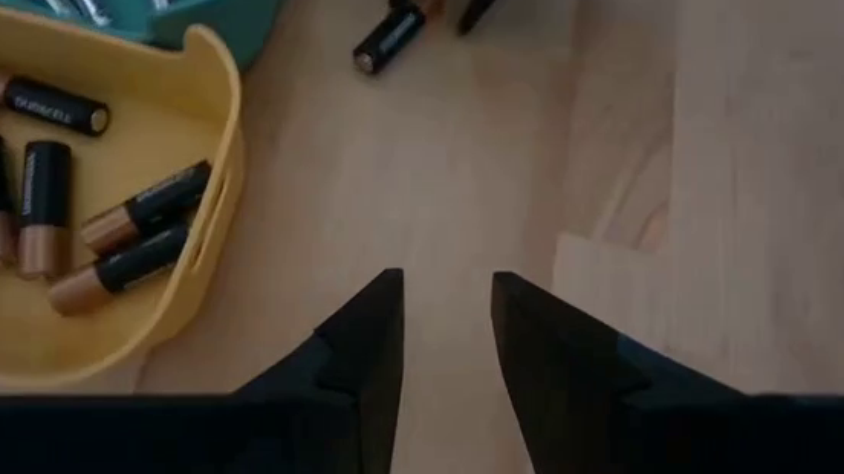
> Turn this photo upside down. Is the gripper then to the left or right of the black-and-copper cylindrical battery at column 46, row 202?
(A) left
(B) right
(A) left
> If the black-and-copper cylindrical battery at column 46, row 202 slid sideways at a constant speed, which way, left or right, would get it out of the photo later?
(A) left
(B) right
(B) right
